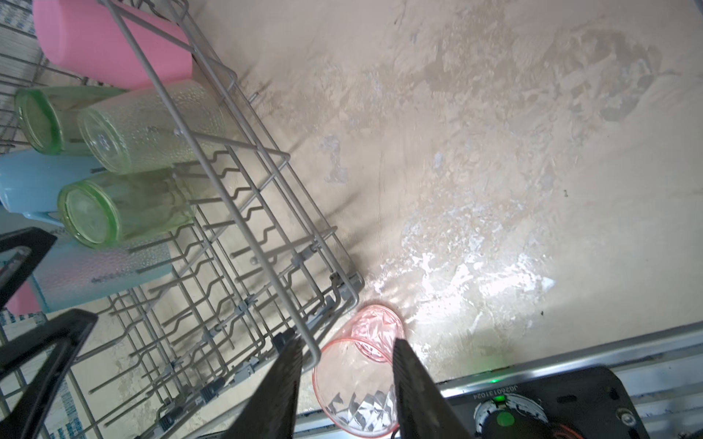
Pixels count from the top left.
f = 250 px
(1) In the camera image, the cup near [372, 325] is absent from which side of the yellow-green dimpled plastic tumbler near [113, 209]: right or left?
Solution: left
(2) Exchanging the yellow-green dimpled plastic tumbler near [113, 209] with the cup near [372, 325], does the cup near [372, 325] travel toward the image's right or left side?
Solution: left
